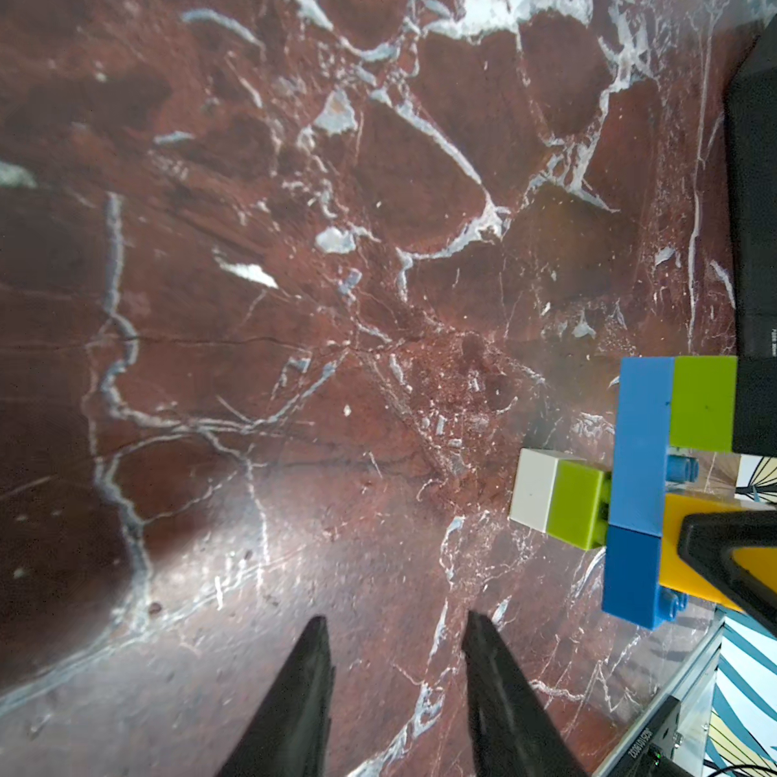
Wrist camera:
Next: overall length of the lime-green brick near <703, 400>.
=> ~1.3 in.
